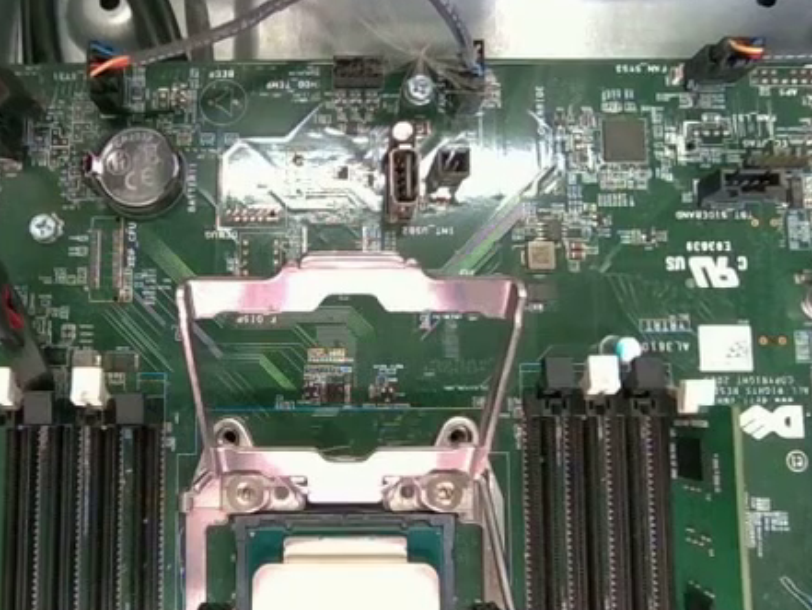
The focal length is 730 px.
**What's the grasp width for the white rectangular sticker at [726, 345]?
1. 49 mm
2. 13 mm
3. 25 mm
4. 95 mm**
2

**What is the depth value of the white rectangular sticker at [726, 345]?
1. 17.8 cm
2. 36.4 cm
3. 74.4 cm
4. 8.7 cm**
1

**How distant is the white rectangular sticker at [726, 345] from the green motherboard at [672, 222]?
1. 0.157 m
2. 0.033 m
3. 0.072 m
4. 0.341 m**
2

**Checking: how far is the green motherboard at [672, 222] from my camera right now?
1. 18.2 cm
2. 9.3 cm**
1

